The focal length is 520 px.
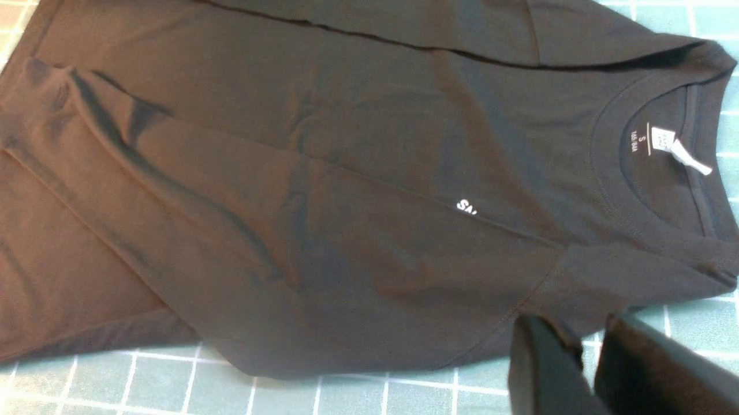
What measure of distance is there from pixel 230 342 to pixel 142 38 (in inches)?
13.29

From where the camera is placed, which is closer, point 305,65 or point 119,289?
point 119,289

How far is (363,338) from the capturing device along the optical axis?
15.23 inches

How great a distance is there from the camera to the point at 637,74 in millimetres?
452

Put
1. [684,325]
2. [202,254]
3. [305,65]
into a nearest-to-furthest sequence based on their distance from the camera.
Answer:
[684,325], [202,254], [305,65]

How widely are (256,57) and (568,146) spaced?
302mm

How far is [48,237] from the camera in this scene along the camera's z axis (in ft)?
1.49

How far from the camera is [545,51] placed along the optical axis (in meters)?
0.47

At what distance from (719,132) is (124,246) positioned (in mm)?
498

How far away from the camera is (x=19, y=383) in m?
0.41

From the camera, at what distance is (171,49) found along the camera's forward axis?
20.74 inches

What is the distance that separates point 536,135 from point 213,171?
0.28 metres

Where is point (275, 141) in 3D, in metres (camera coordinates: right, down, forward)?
(-0.093, -0.068, 0.468)

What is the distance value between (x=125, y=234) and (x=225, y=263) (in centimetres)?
9.6

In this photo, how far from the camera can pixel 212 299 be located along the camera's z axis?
0.41 metres

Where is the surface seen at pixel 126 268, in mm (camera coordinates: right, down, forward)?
(-209, 43, 433)

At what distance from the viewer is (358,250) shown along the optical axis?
0.42 m

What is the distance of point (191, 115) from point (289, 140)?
102 mm

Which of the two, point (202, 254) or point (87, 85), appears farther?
point (87, 85)

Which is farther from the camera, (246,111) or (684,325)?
(246,111)

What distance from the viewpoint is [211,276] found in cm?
42.1

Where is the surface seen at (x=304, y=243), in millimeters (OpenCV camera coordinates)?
(-61, 21, 424)

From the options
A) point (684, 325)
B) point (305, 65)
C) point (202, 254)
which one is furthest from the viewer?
point (305, 65)
